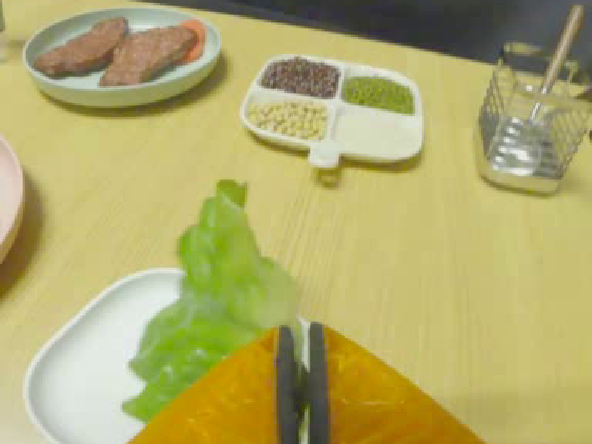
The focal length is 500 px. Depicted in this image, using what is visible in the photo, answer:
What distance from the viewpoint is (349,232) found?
14.22 inches

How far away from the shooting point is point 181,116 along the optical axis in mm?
448

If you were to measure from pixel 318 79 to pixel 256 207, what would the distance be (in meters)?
0.20

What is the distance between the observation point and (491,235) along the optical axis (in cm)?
36.5

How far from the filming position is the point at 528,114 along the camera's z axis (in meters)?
0.35

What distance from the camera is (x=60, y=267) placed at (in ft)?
1.01

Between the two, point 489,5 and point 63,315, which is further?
point 489,5

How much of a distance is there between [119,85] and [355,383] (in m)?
0.42

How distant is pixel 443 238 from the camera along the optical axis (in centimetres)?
36.1

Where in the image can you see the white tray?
[76, 378]

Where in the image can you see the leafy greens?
[216,298]

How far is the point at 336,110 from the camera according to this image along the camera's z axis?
450mm

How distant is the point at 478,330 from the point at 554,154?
186 millimetres

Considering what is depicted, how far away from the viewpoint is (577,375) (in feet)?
0.91

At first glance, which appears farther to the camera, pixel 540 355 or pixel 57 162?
pixel 57 162

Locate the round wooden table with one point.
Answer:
(543, 301)

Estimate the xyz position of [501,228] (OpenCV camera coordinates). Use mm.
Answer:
(158, 11, 369)

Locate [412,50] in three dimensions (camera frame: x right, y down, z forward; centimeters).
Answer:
(14.9, -24.7, 59.5)

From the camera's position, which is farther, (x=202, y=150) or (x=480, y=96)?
(x=480, y=96)

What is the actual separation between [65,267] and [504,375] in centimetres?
28.6
